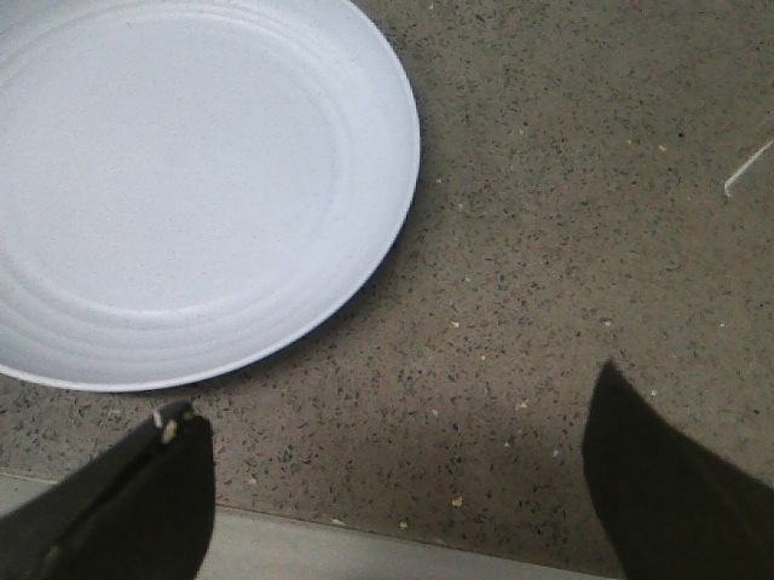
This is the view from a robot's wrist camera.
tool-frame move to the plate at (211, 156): Left: 86 millimeters, up: 25 millimeters, forward: 185 millimeters
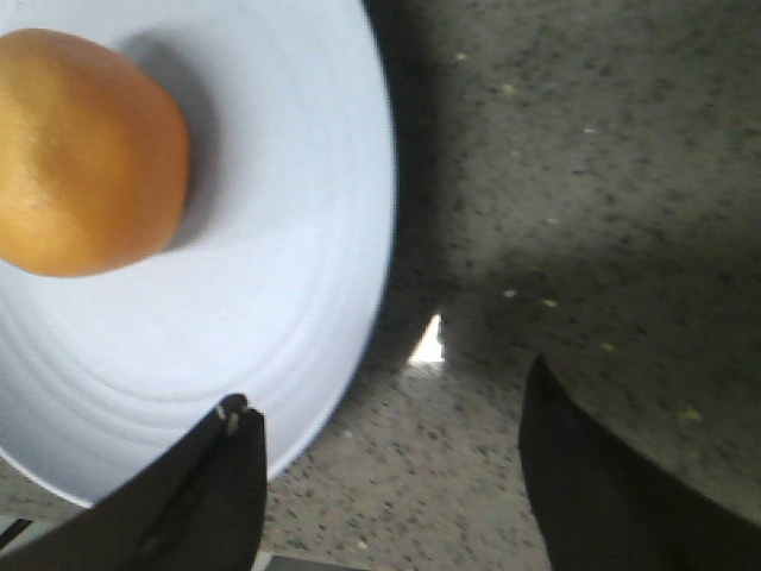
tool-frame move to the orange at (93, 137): Left: 81 millimeters, up: 49 millimeters, forward: 65 millimeters
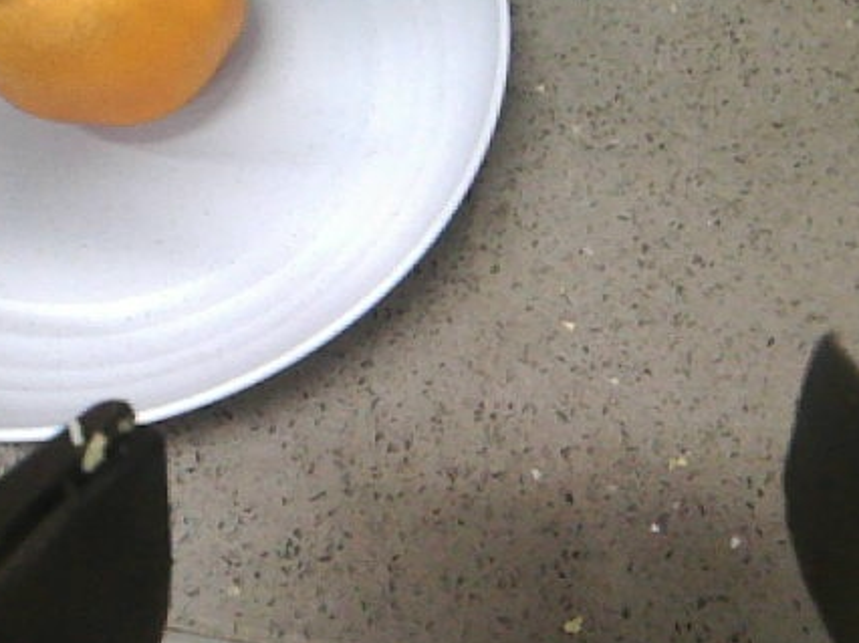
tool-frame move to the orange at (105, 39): Left: 84 millimeters, up: 23 millimeters, forward: 131 millimeters
